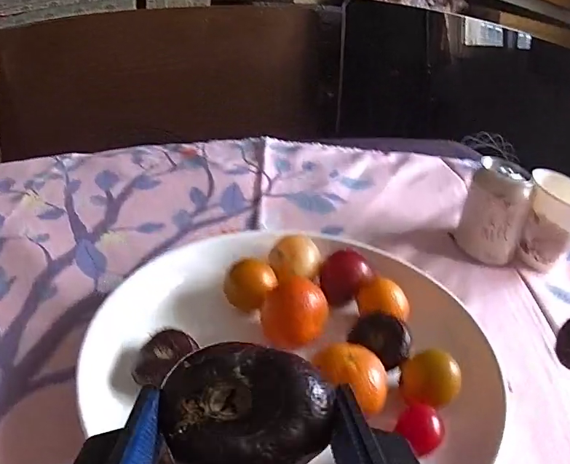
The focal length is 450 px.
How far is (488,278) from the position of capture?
0.385 meters

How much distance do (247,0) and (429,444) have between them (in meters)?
1.145

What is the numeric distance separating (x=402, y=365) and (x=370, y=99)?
0.947 m

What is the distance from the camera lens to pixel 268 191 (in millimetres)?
464

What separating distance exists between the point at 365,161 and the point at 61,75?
2.636ft

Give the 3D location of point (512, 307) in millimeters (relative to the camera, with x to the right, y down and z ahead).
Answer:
(201, 60, 352)

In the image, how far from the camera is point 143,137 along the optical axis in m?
1.066

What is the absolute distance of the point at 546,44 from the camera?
3.656 ft

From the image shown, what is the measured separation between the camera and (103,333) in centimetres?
24.8

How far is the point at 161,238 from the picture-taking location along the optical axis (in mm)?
394

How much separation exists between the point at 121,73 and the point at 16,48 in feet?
0.934

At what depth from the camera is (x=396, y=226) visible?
0.442 metres

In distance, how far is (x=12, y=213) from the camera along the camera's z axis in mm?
397

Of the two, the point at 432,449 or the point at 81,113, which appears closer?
the point at 432,449

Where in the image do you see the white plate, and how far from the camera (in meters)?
(475, 331), 0.279 meters

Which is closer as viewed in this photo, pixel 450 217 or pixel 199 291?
pixel 199 291

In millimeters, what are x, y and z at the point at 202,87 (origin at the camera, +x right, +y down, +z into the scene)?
(-197, -359, 1054)

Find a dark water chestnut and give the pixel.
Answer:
(244, 415)

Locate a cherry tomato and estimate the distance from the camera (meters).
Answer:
(418, 427), 0.213 meters

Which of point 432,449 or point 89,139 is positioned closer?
point 432,449
